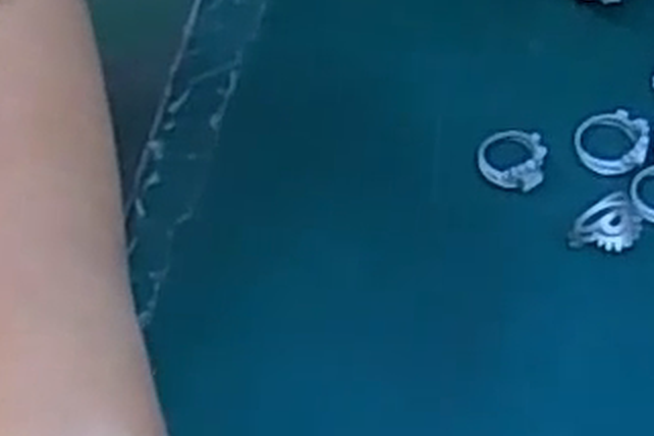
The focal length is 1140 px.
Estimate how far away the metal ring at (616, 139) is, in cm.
36.6
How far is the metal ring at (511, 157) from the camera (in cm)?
36.2
